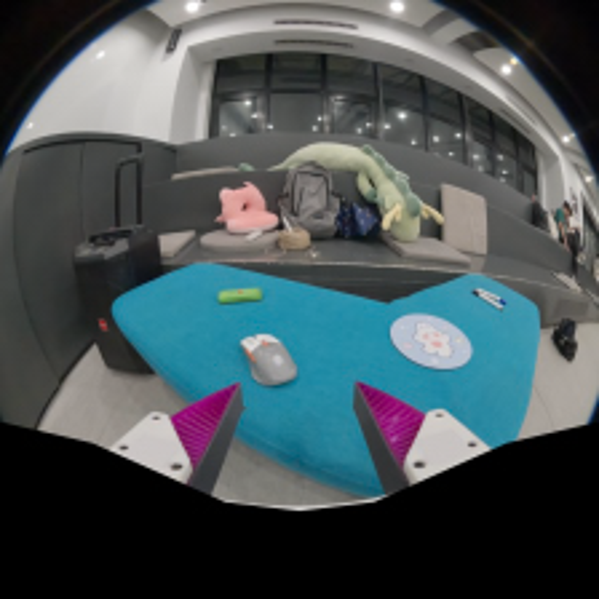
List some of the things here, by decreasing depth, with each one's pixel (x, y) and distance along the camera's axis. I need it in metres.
1. gray seat cushion: [463, 228], 1.281 m
2. pink plush pillow: [244, 209], 1.274 m
3. dark blue bag: [354, 220], 1.232 m
4. gray backpack: [308, 201], 1.181 m
5. gray seat cushion: [434, 250], 1.105 m
6. gray seat cushion: [217, 239], 1.101 m
7. green dragon plush toy: [402, 212], 1.060 m
8. gray seat cushion: [169, 244], 1.052 m
9. beige woven basket: [298, 239], 1.039 m
10. blue and white marker: [488, 298], 0.619 m
11. green cylindrical object: [231, 295], 0.574 m
12. black suitcase: [113, 263], 0.562 m
13. round blue mouse pad: [426, 340], 0.437 m
14. gray computer mouse: [271, 362], 0.346 m

